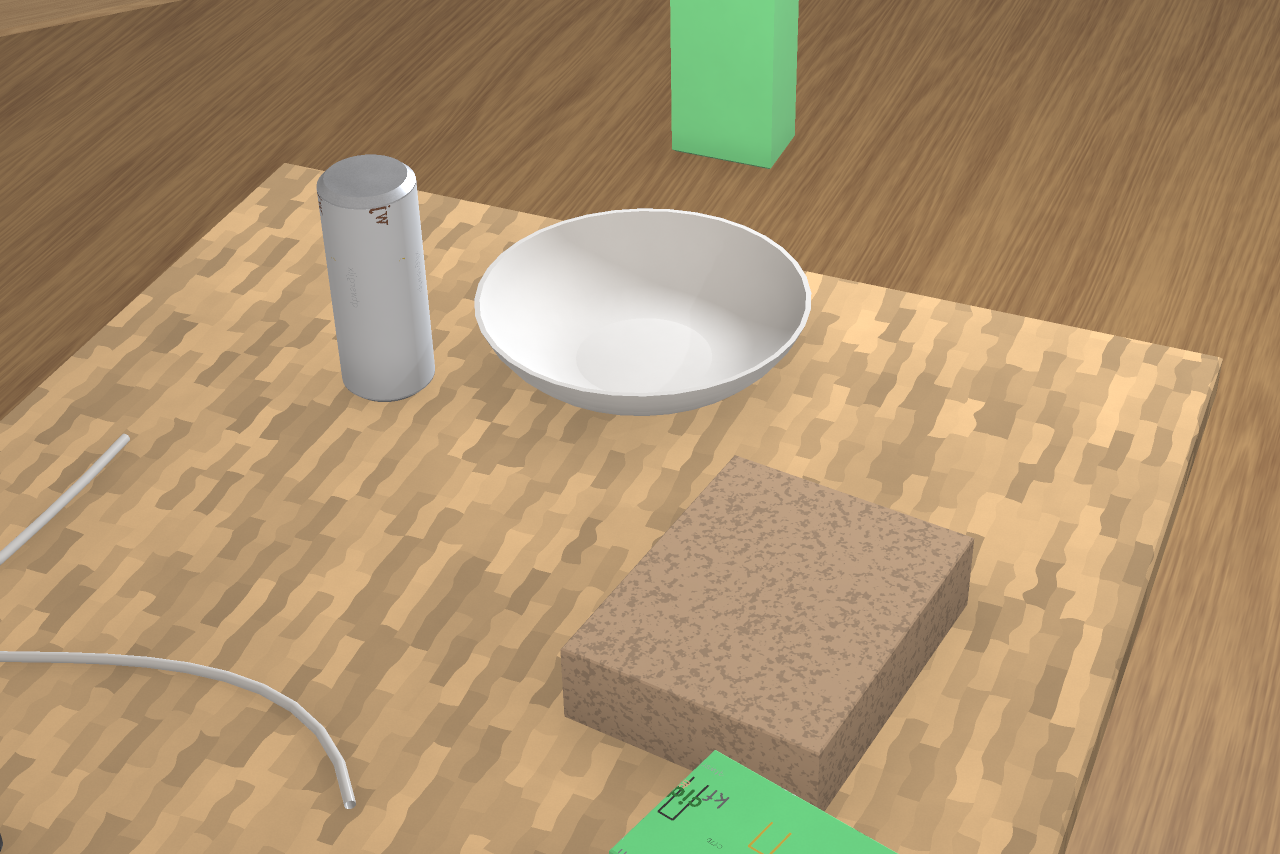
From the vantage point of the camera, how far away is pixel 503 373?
1163mm

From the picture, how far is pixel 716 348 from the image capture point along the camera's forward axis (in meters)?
1.17

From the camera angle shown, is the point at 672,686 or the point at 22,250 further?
the point at 22,250

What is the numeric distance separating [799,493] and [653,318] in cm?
23.0

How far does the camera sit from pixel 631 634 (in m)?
0.92

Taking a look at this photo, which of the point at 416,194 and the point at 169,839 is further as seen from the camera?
the point at 416,194

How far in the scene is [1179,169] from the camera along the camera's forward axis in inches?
100.87

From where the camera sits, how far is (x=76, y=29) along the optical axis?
9.653ft

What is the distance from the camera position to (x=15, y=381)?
2.25 metres

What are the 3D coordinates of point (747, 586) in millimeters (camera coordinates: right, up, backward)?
(50, -75, -947)

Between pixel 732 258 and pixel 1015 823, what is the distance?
431 millimetres

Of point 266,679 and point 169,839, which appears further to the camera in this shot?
point 266,679

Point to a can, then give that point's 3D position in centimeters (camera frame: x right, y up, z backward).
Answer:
(377, 276), at (-14.1, 8.1, -108.7)

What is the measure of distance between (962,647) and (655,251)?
1.156ft

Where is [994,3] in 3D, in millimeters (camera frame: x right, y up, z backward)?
(517, 617, -2949)

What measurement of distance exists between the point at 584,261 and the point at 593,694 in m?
0.36

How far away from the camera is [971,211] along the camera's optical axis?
2.49 m

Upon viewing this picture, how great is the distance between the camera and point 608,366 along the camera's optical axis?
3.803 ft
